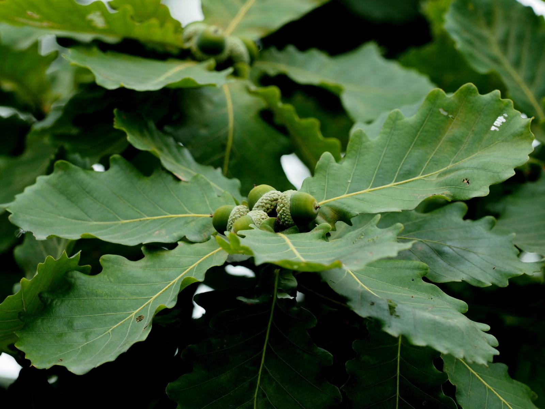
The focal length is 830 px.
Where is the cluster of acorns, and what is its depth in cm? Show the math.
Pixel: (267, 209)
Edges: (212, 217), (317, 204)
Apparent span = √((317 − 212)² + (217 − 204)²) = 106 px
Physical span ≈ 4.9 cm
Distance = focal length × physical span / apparent span = 830 × 4.9 / 106 = 38.4 cm
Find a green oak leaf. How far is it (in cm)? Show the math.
Pixel: (425, 156)
Edges: (312, 195), (528, 120)
Apparent span = √((528 − 312)² + (195 − 120)²) = 229 px
Physical span ≈ 10.7 cm
Distance = focal length × physical span / apparent span = 830 × 10.7 / 229 = 38.8 cm
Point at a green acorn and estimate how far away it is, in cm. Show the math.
Pixel: (296, 208)
Edges: (276, 210), (319, 206)
Apparent span = √((319 − 276)² + (210 − 206)²) = 43 px
Physical span ≈ 2.0 cm
Distance = focal length × physical span / apparent span = 830 × 2.0 / 43 = 38.6 cm
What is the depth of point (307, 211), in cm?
37.2
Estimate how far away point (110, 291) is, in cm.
36.7
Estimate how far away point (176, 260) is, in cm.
37.7
